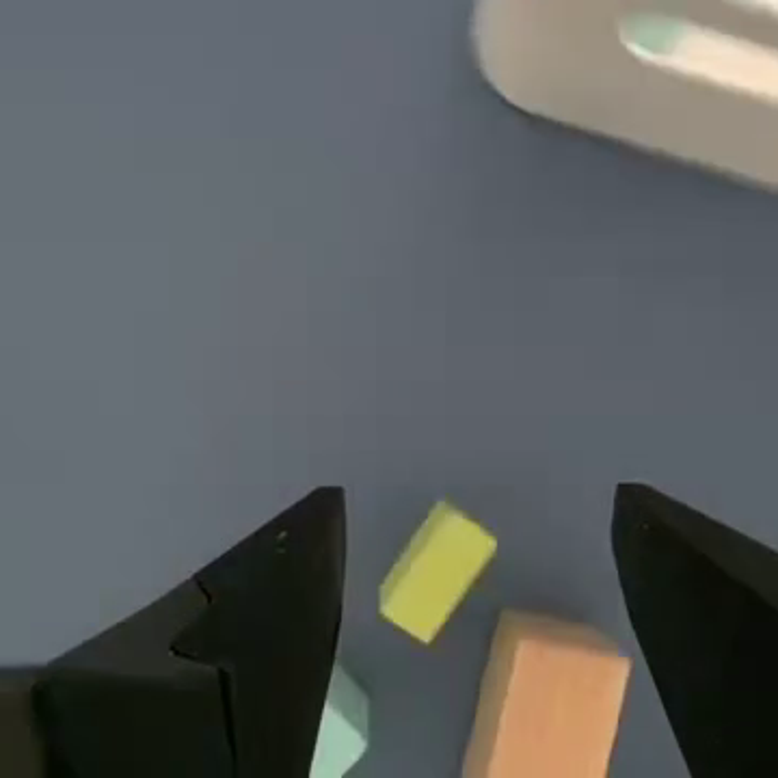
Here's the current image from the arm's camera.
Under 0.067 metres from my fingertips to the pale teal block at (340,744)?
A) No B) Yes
A
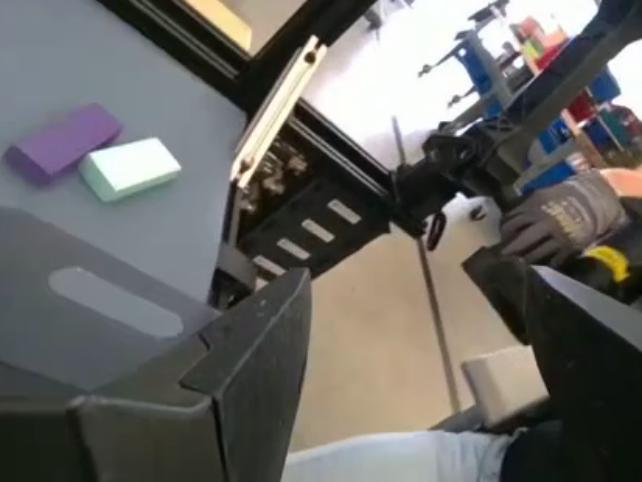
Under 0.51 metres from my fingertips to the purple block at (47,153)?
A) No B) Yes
B
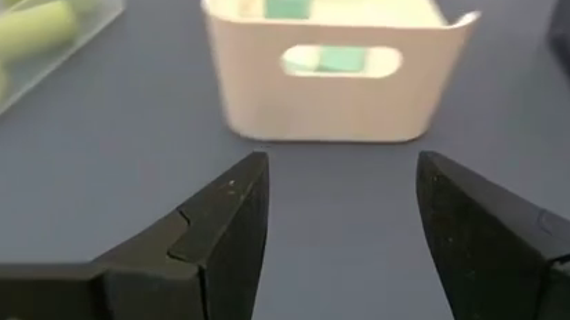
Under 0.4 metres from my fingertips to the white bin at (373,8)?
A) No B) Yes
B
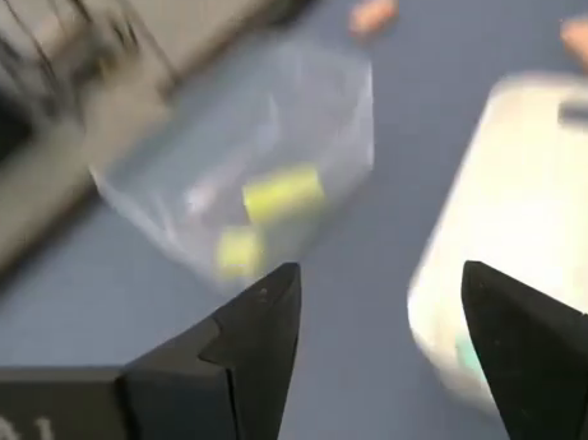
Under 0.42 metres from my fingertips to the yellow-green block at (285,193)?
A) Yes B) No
A
